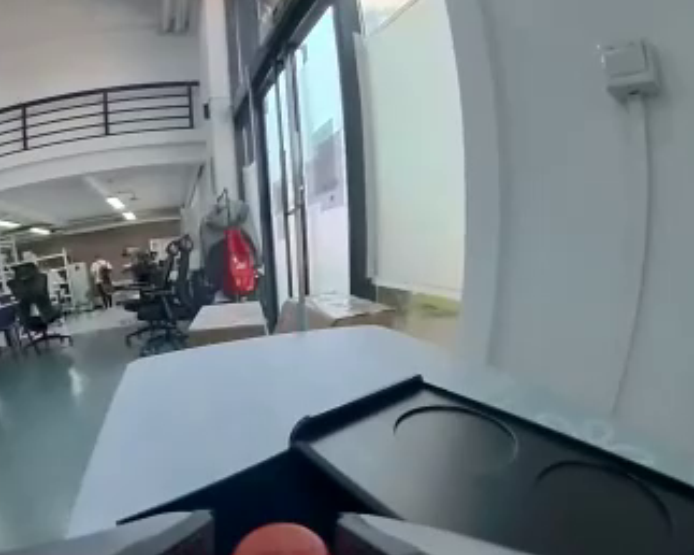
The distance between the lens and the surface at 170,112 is 4.160 m.
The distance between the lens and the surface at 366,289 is 1.740 m.
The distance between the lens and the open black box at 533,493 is 0.144 m.
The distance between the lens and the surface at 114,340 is 3.203 m.
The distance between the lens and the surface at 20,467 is 0.986 m.
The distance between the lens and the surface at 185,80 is 4.161 m.
